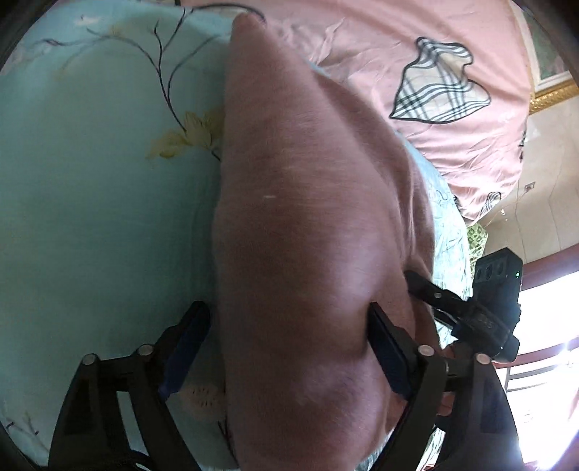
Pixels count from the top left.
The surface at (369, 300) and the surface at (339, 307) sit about 2.3 centimeters from each other.
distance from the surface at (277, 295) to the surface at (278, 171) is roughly 5.2 centimeters
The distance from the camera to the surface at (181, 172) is 11.9 centimeters.
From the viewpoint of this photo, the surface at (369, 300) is 10.2 centimeters away.
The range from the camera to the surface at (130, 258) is 9.5 centimeters.
